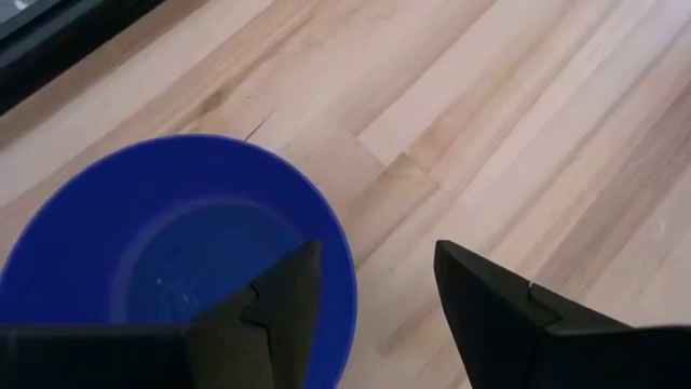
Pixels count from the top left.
[request] How much lateral travel brings the tool tip in line with the dark blue bowl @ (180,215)? Tell me briefly.
[reply] Roughly 3.5 inches left.
[request] Give the along-axis distance from the fingertip plane to the dark blue bowl. Tell me briefly.
[reply] Still 2.1 inches.
